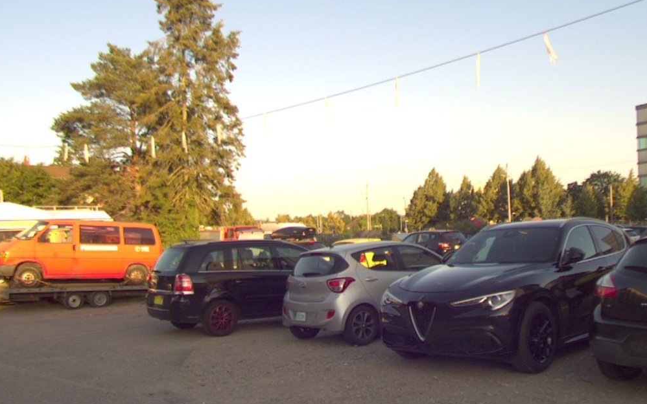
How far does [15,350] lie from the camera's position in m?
10.5

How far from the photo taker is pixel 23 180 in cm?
6606

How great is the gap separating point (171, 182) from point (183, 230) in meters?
4.39

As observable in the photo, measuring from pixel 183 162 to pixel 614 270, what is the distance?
42.7 meters

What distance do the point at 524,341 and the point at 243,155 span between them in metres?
38.2

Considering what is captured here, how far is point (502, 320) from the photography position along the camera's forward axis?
618 cm

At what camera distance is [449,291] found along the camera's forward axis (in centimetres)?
650

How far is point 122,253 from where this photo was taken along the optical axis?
19009 mm

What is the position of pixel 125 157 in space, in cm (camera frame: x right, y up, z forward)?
(-1509, 328, 5077)

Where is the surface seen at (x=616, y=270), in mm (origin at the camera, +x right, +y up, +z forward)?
(2501, -566, 5375)

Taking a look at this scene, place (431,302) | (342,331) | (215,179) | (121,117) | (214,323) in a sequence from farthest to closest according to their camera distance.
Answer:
(121,117)
(215,179)
(214,323)
(342,331)
(431,302)

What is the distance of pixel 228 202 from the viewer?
44.5 meters

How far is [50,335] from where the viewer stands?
12591mm

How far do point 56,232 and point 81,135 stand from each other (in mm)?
36306

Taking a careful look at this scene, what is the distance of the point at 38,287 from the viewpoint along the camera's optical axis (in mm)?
18077

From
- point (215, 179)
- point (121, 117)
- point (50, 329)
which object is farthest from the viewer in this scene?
point (121, 117)

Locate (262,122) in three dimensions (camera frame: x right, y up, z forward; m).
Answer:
(-1.31, 1.69, 14.47)

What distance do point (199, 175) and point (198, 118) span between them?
3.63 meters

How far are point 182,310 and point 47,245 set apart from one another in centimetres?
879

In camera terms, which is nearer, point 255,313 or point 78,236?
point 255,313

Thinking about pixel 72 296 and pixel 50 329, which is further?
pixel 72 296

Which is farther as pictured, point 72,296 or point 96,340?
point 72,296

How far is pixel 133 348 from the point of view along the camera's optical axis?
1029 centimetres
